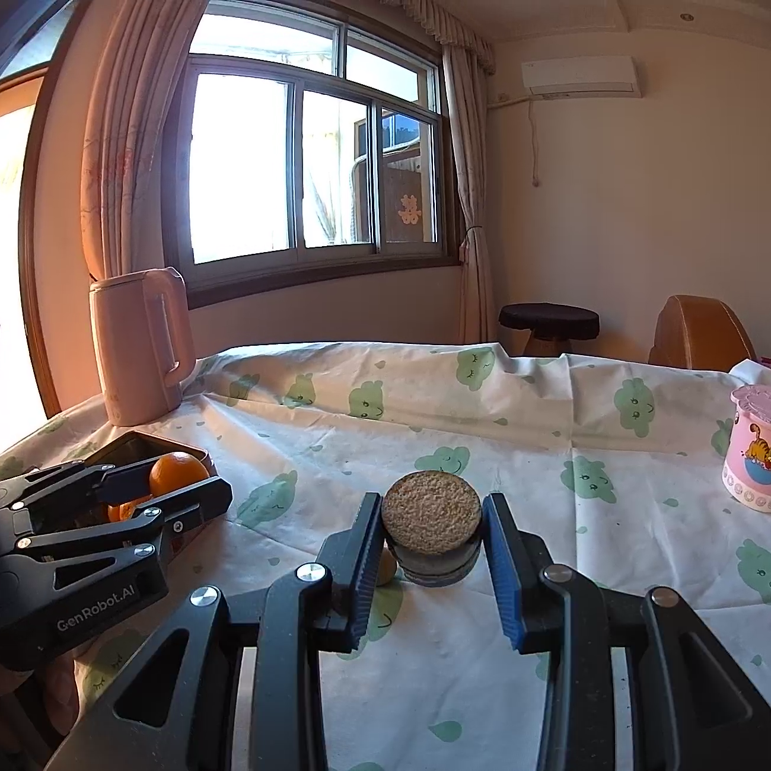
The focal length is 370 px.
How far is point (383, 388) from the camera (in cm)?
39.9
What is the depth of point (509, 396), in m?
0.357
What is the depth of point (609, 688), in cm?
4.2
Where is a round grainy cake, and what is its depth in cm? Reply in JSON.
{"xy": [431, 509], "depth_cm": 11.0}
